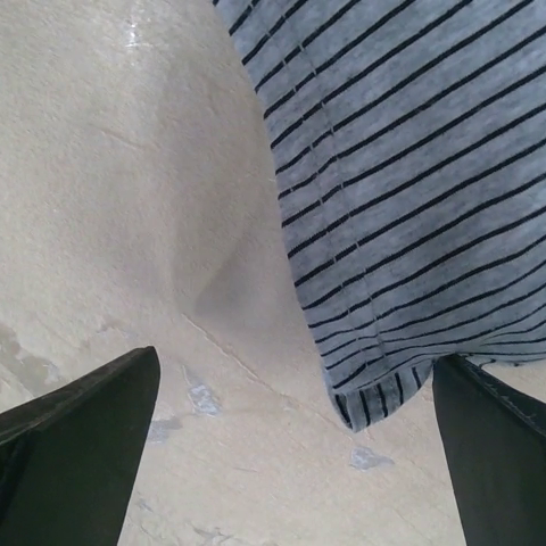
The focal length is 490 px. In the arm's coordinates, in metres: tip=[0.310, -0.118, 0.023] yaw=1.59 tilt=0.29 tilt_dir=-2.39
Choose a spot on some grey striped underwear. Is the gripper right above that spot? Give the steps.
Grey striped underwear: pixel (534, 148)
Going straight down, the gripper lands at: (303, 326)
Offset right in the image: about 0.051 m
Offset up in the image: about 0.070 m
Image right, in the arm's axes = (cos(yaw), sin(yaw)) = (cos(1.59), sin(1.59)) = (-0.019, 1.000)
Image up, in the arm's axes = (-sin(yaw), cos(yaw)) = (-1.000, -0.019)
Move = offset right * image right + offset up * image up = 0.051 * (-0.019, 1.000) + 0.070 * (-1.000, -0.019) = (-0.071, 0.050) m
Goal = tip + move = (0.310, -0.118) + (-0.071, 0.050) = (0.239, -0.068) m
Length of the move = sqrt((-0.071)^2 + 0.050^2) = 0.087 m
Lined up (within 0.02 m)? 0.087 >= 0.02, so no
